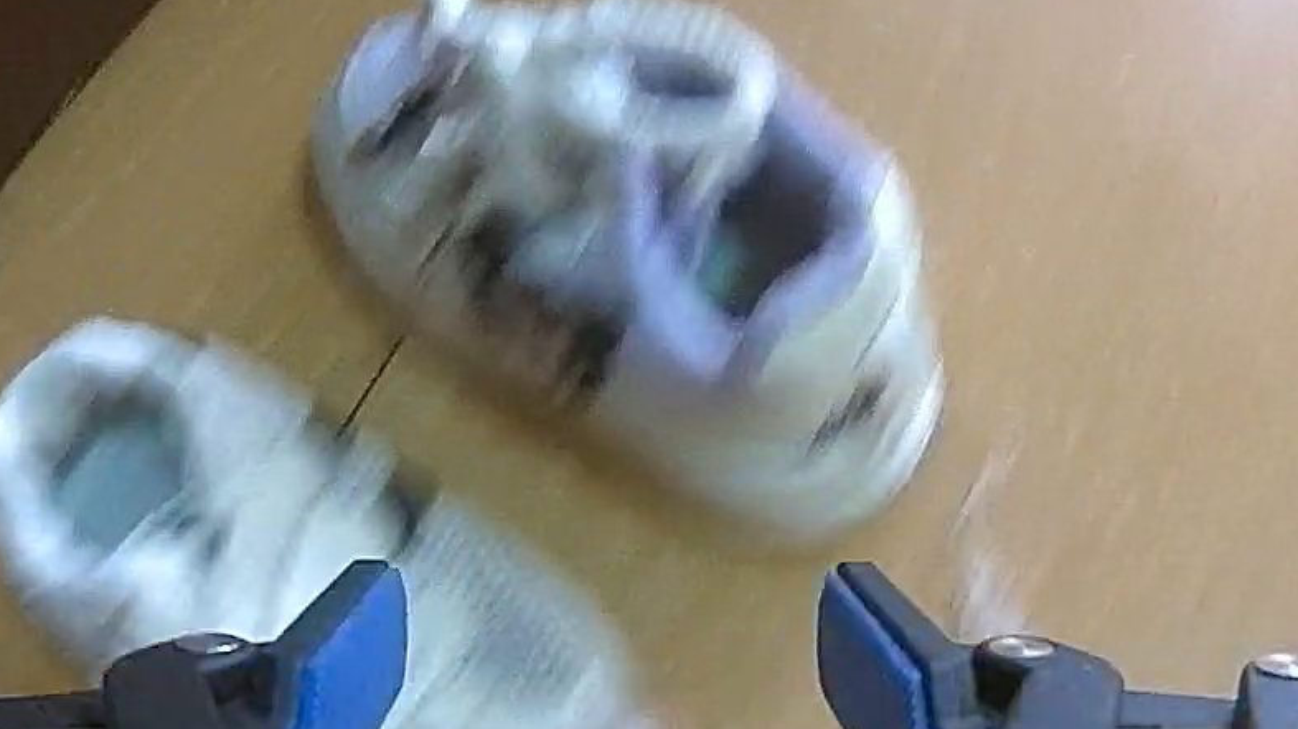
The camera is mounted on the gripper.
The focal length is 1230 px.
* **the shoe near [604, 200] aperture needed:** 3.3 inches.
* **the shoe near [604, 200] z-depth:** 9.0 inches.
